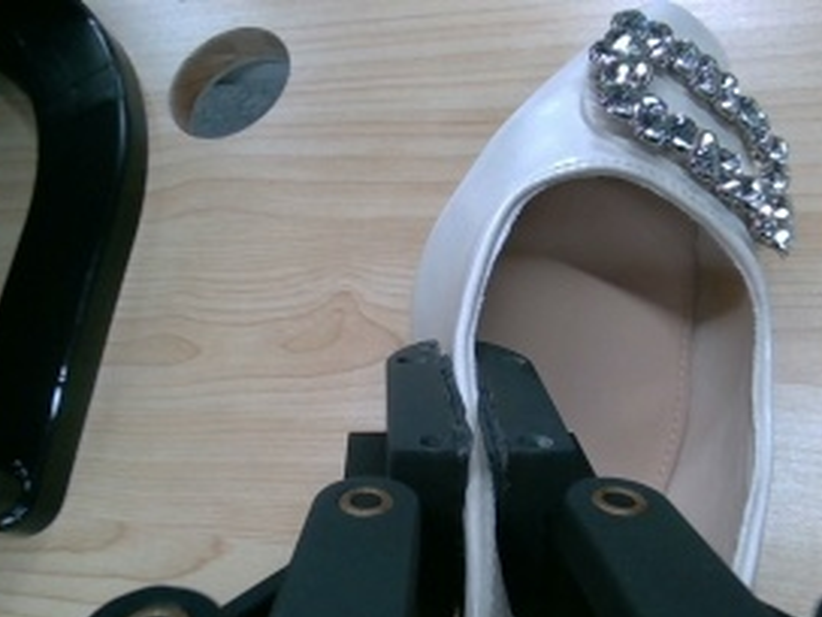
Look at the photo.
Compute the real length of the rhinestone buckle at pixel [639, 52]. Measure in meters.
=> 0.050 m
